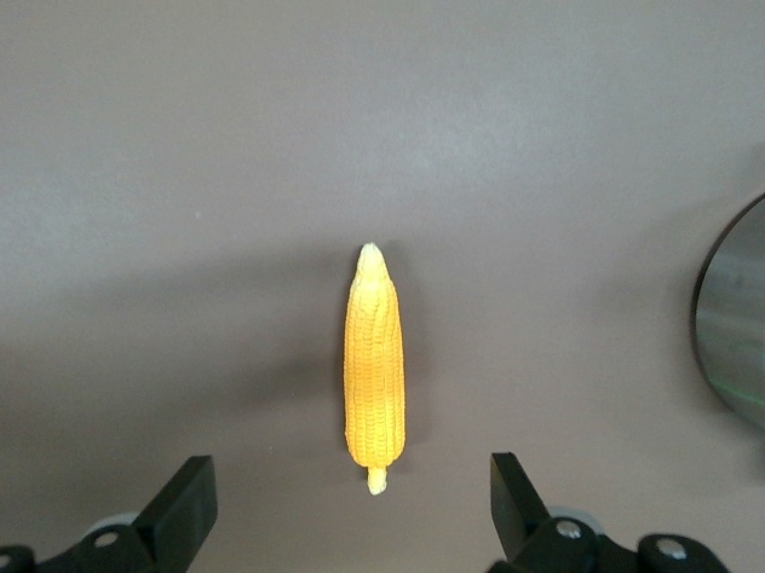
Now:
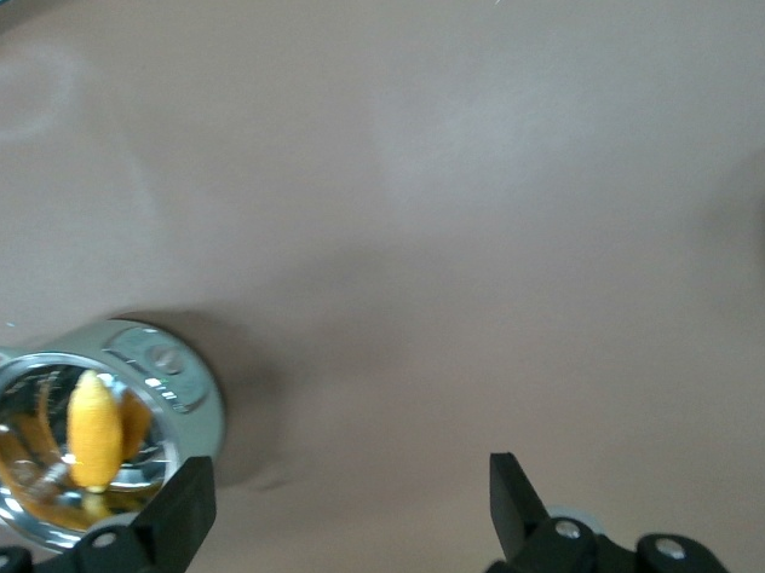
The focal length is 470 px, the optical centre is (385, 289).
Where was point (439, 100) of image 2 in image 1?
[249, 79]
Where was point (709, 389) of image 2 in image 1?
[586, 511]
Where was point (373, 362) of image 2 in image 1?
[138, 436]
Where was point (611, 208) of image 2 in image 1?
[479, 263]
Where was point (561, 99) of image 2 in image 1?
[421, 102]
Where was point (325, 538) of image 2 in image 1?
out of view
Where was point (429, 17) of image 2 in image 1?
out of view
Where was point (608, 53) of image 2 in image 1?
[490, 47]
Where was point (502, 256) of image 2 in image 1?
[326, 311]
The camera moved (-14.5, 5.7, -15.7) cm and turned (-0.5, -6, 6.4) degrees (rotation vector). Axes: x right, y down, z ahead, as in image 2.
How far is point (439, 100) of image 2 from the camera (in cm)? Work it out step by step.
Same point in image 1: (249, 79)
Lens distortion: small
With the camera's turn undone = (249, 79) rotated by (0.5, 6, -6.4) degrees = (278, 93)
Disparity in x = 278 - 439 = -161 px
Pixels from centre = 278 - 385 = -107 px
Depth = (focal length × move right - pixels from centre × move ahead) / disparity = (470 × (-14.5) - (-107) × (-15.7)) / (-161) = (-6815 - 1679.9) / (-161) = -8494.9 / (-161) = 52.8 cm
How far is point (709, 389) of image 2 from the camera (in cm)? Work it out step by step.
Same point in image 1: (586, 511)
Lens distortion: small
With the camera's turn undone = (586, 511) rotated by (0.5, 6, -6.4) degrees = (671, 490)
Disparity in y = 490 - 389 = 101 px
Pixels from centre = 490 - 289 = 201 px
Depth = (focal length × move down - pixels from centre × move ahead) / disparity = (470 × 5.7 - 201 × (-15.7)) / 101 = (2679 - (-3155.7)) / 101 = 5834.7 / 101 = 57.8 cm
